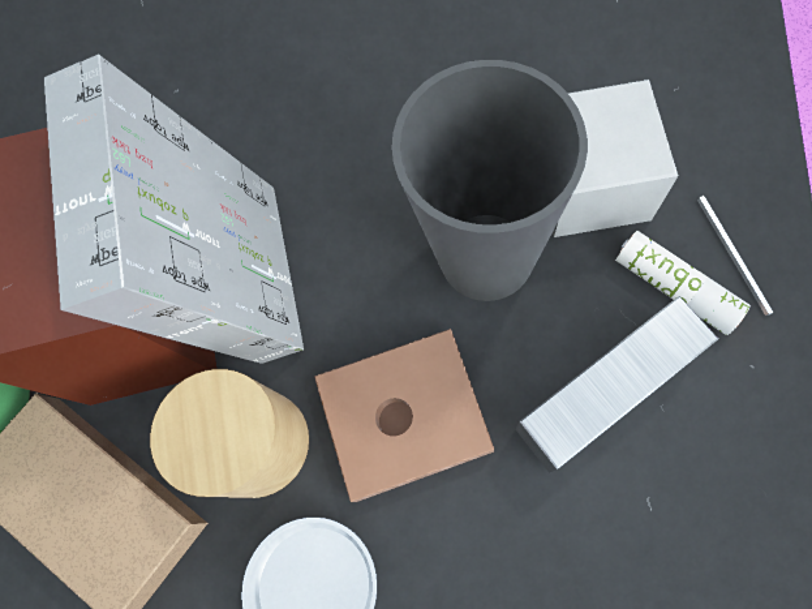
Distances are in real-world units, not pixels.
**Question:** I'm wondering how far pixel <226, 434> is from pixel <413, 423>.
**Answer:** 83 mm

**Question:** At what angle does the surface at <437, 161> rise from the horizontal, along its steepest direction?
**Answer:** 85 deg

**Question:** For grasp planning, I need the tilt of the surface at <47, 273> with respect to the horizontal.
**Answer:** 0 deg

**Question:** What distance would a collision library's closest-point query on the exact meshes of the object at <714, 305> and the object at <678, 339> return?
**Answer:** 8 mm

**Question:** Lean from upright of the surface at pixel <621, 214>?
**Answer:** 0 deg

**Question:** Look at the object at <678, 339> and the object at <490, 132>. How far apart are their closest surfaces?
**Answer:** 51 mm

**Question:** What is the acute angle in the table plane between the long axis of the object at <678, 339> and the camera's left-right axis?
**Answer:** 36 deg

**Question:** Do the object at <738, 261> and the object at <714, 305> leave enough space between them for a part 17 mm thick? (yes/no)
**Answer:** No

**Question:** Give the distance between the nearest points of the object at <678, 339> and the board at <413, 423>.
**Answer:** 14 mm

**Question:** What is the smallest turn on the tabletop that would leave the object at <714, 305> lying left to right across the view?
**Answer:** 39 deg

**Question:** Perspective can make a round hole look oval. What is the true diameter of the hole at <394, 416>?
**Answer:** 18 mm

